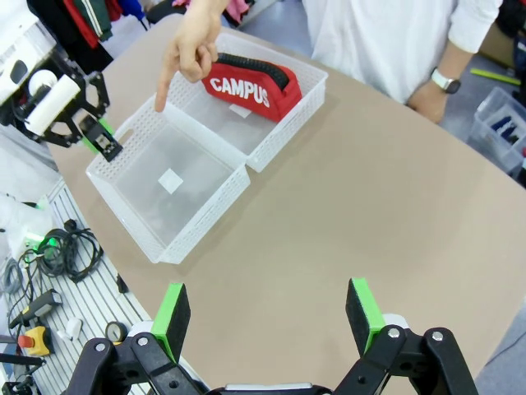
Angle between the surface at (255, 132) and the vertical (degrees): 89
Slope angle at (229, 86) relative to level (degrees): 71
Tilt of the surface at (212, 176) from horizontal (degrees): 1
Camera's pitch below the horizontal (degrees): 63
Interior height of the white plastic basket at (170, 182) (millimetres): 71
